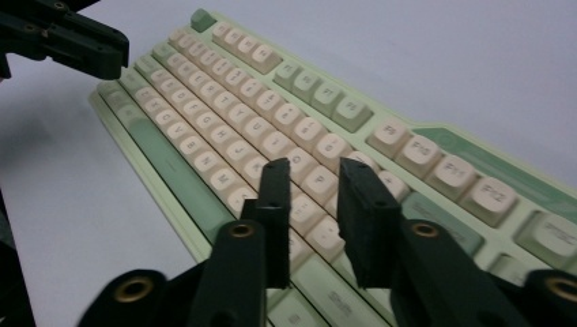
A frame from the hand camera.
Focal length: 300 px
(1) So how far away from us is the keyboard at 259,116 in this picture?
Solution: ~0.194 metres
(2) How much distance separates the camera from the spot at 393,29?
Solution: ~0.270 metres
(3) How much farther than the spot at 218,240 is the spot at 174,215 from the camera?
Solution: ~0.106 metres
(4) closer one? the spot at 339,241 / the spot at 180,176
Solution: the spot at 339,241
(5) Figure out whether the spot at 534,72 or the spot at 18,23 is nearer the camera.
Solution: the spot at 18,23
